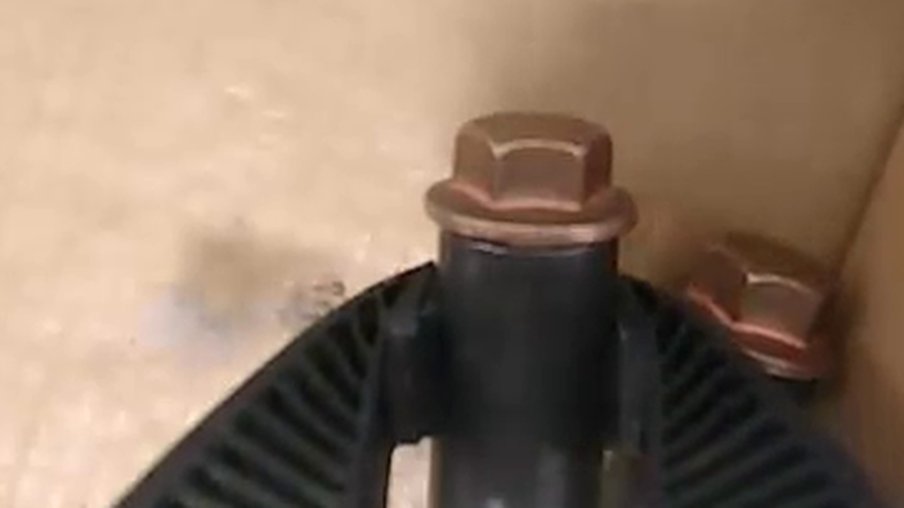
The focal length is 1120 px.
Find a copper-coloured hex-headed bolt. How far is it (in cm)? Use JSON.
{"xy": [758, 285], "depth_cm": 12.4}
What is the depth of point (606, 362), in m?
0.118
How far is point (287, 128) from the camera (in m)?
0.141
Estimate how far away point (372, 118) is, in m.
0.140
